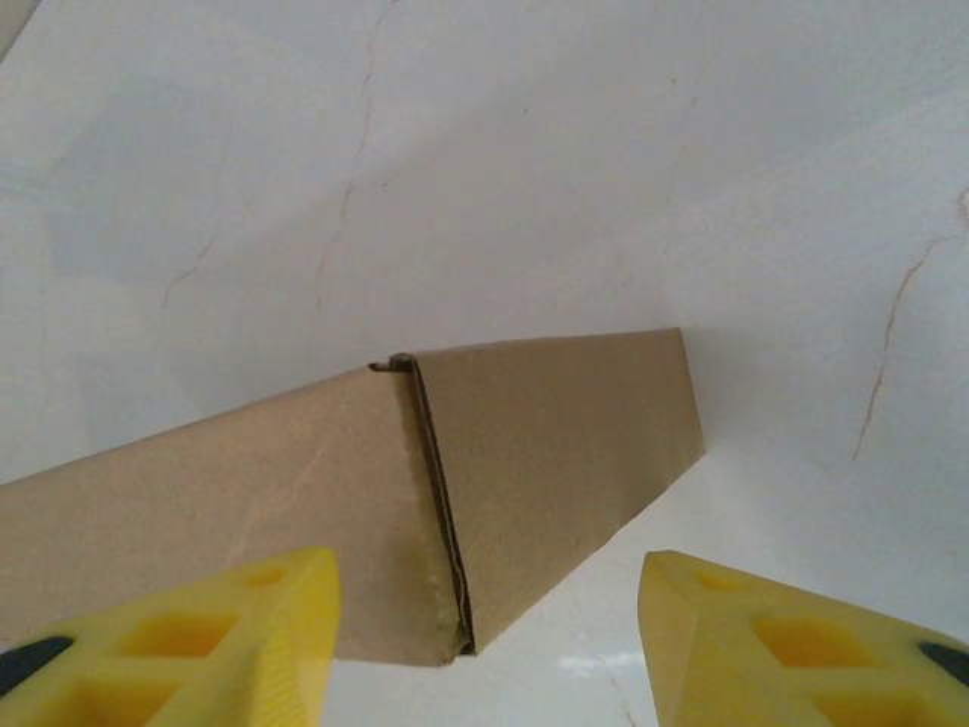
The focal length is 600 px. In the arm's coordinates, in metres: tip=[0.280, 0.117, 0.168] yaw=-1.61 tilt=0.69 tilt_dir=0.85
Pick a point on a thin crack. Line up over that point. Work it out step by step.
Thin crack: pixel (933, 243)
Where the gripper would land: (507, 565)
Offset right in the picture: about 0.064 m
Offset up in the picture: about 0.067 m
Picture right, in the arm's axes = (cos(yaw), sin(yaw)) = (cos(-1.61), sin(-1.61)) = (-0.039, -0.999)
Picture up, in the arm's axes = (-sin(yaw), cos(yaw)) = (0.999, -0.039)
Move = offset right * picture right + offset up * picture up = 0.064 * (-0.039, -0.999) + 0.067 * (0.999, -0.039) = (0.064, -0.067) m
New position = tip + move = (0.280, 0.117) + (0.064, -0.067) = (0.344, 0.050) m
Length of the move = sqrt(0.064^2 + (-0.067)^2) = 0.093 m
Already lined up (within 0.02 m)? 0.093 >= 0.02, so no
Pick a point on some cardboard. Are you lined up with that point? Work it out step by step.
Cardboard: pixel (462, 476)
Where the gripper would land: (507, 565)
Offset right in the picture: about -0.007 m
Offset up in the picture: about 0.015 m
Picture right, in the arm's axes = (cos(yaw), sin(yaw)) = (cos(-1.61), sin(-1.61)) = (-0.039, -0.999)
Picture up, in the arm's axes = (-sin(yaw), cos(yaw)) = (0.999, -0.039)
Move = offset right * picture right + offset up * picture up = -0.007 * (-0.039, -0.999) + 0.015 * (0.999, -0.039) = (0.015, 0.006) m
New position = tip + move = (0.280, 0.117) + (0.015, 0.006) = (0.295, 0.123) m
Length of the move = sqrt(0.015^2 + 0.006^2) = 0.016 m
Lined up (within 0.02 m)? 0.016 < 0.02, so yes
